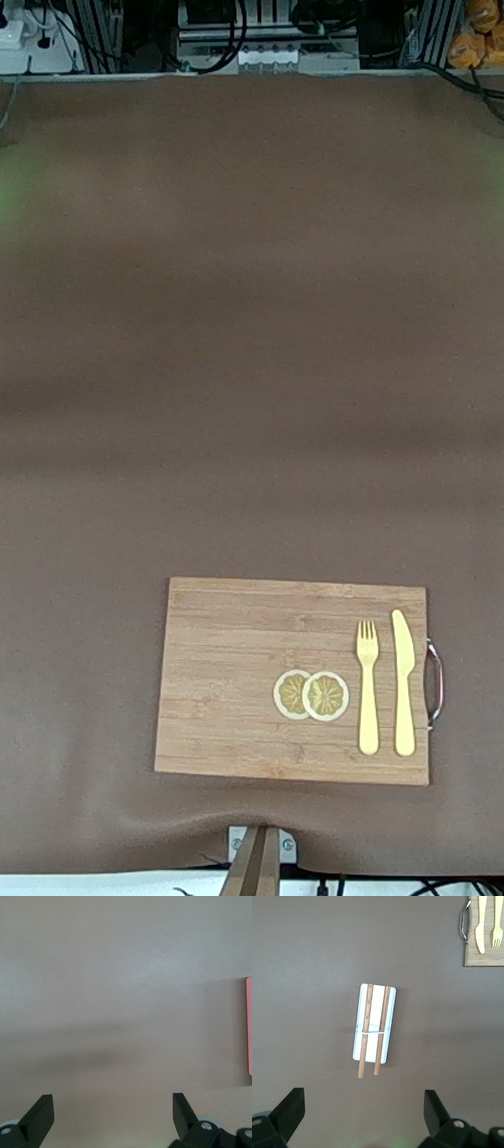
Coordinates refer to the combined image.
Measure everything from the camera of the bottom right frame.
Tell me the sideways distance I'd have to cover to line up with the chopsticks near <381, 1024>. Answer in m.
Right 0.022 metres
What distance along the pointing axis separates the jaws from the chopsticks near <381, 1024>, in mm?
About 415 millimetres
